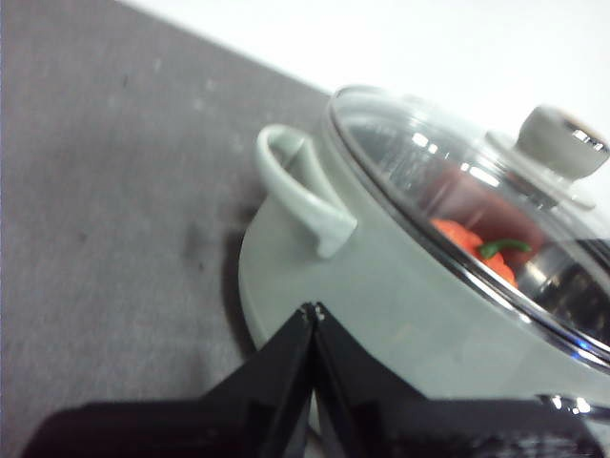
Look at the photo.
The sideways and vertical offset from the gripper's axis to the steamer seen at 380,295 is 3.0 cm to the right and 2.1 cm down.
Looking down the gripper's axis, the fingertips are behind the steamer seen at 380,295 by 5.1 cm.
